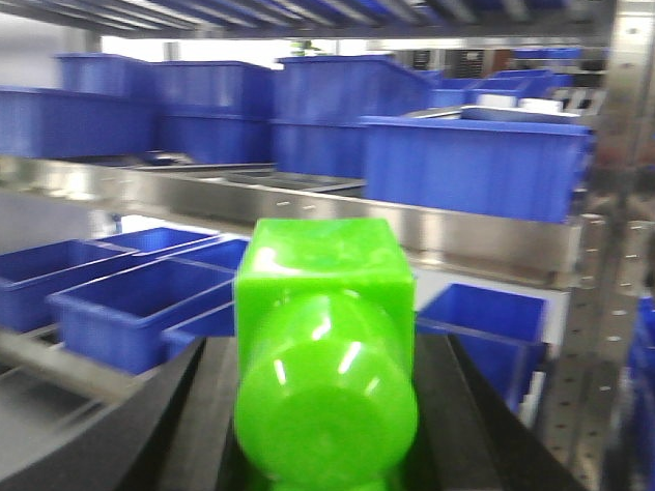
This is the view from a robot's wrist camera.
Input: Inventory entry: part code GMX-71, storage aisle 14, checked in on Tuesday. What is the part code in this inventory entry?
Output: The part code is GMX-71.
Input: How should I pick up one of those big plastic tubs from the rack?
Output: Hold it level with both hands.
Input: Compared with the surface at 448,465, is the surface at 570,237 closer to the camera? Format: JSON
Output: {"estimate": false}
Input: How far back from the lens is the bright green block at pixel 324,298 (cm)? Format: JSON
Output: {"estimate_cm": 9.0}
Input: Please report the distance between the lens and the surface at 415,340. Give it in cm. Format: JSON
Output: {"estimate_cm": 10.5}
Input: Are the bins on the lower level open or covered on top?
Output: They are open on top.
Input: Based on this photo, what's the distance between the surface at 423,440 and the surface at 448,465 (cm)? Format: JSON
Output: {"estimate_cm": 1.0}
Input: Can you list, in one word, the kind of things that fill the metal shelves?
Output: Bins
